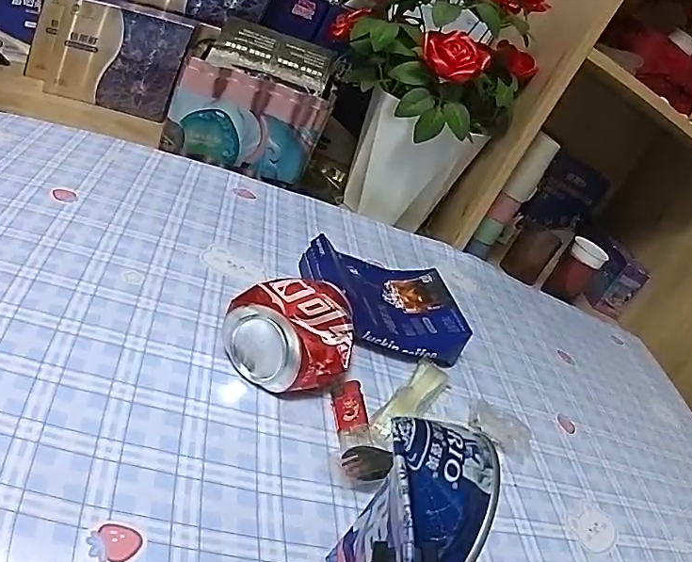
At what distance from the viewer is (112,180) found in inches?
23.36

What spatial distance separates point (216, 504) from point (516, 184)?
2.188 feet

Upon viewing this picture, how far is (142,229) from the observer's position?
1.751ft

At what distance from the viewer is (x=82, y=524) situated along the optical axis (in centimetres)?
26.5

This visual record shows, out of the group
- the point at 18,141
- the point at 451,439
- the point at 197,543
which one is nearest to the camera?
the point at 451,439

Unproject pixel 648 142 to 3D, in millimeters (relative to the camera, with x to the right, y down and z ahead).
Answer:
(624, -324, 1096)

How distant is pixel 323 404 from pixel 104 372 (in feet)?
0.543

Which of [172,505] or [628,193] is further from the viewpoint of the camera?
[628,193]

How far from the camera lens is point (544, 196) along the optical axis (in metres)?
1.091

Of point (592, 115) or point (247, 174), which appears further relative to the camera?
point (592, 115)

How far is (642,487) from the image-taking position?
533 millimetres

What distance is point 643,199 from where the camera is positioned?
1071mm

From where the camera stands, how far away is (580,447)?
54.2 centimetres

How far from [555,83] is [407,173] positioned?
23.8 cm

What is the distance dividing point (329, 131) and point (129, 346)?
2.274ft

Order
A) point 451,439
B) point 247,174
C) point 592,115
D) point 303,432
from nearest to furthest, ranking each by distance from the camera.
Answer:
1. point 451,439
2. point 303,432
3. point 247,174
4. point 592,115

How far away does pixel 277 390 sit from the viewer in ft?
1.332

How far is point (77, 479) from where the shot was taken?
28.8 centimetres

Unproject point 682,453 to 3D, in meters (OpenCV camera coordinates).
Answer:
(0.442, 0.210, 0.645)

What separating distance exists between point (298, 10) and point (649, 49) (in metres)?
0.596

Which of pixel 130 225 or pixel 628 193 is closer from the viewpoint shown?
pixel 130 225

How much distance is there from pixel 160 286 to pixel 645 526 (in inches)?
19.85

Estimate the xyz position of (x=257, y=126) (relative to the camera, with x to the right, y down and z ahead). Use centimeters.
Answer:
(-11.5, -20.2, 72.8)
